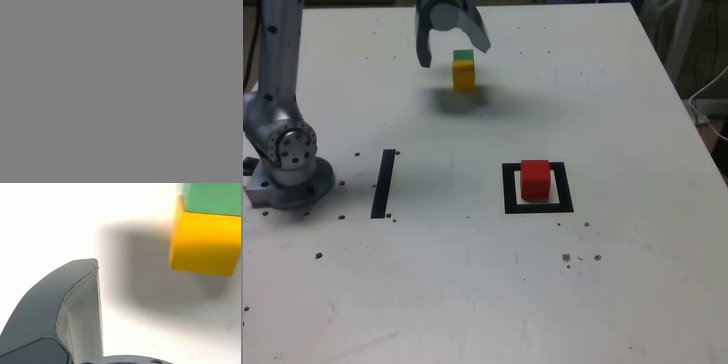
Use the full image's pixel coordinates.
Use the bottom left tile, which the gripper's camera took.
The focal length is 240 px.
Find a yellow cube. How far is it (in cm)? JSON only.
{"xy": [208, 245], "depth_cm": 14.5}
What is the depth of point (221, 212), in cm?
13.3
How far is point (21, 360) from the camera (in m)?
0.069
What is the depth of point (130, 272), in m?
0.217
